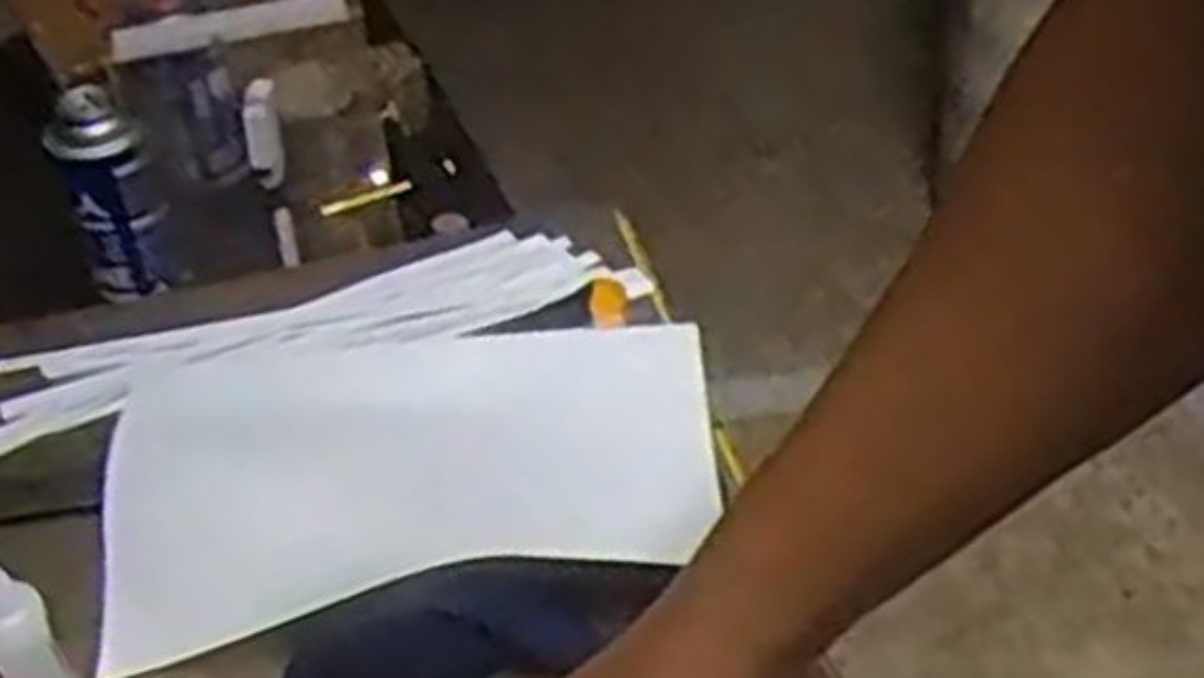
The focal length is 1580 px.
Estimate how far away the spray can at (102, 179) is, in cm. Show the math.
Opposite edges: (70, 86), (149, 296)
Real span: about 14.8 cm
Span in pixels = sqrt((149 - 70)^2 + (296 - 86)^2) = 224 px
Depth = focal length * real span / span in pixels = 1580 * 14.8 / 224 = 104.4 cm
